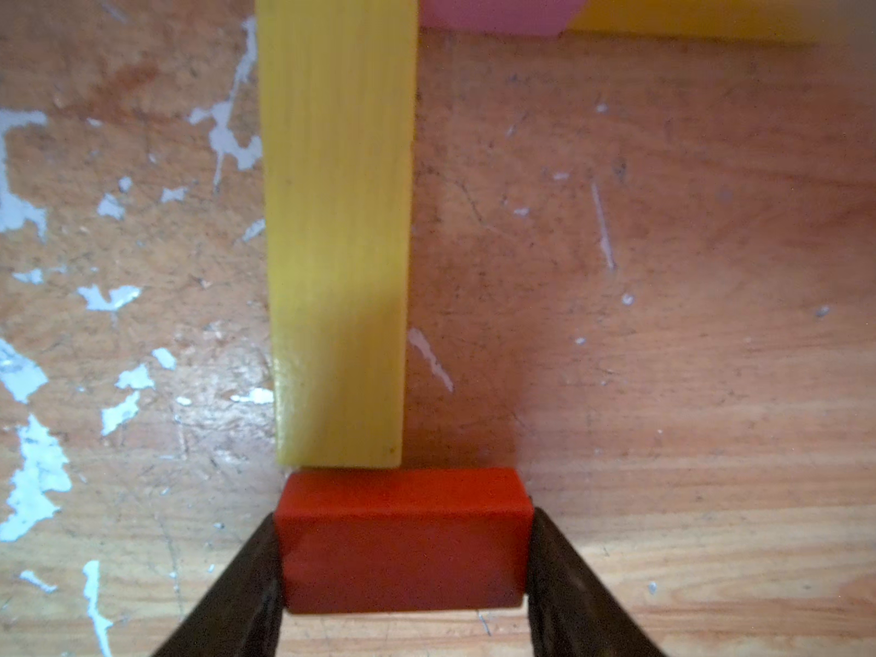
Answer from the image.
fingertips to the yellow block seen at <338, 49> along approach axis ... 2.1 centimeters
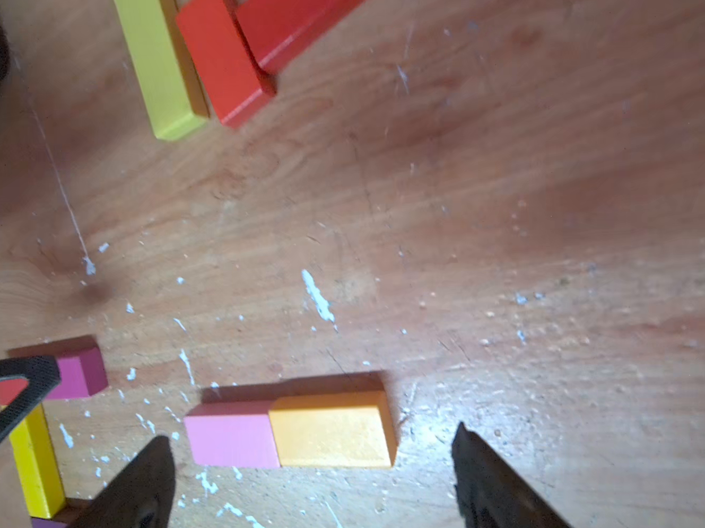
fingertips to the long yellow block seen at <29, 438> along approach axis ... 13.4 centimeters
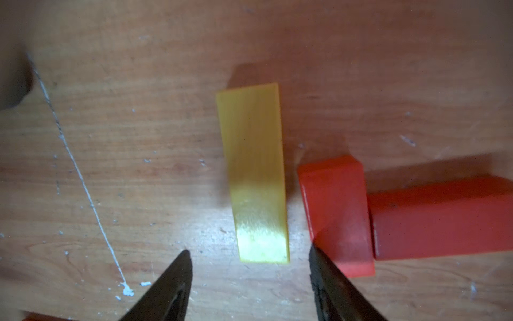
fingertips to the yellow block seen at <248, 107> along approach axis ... 2.4 centimeters
